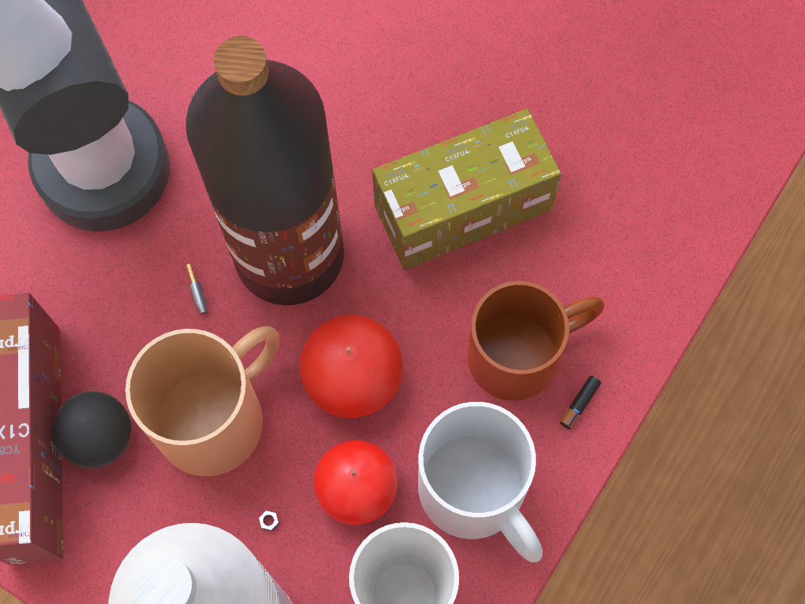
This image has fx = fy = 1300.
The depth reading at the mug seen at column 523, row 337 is 101.1 cm.
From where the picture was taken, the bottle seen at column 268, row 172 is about 79.9 cm away.
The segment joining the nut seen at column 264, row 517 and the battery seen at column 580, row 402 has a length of 25.3 cm.
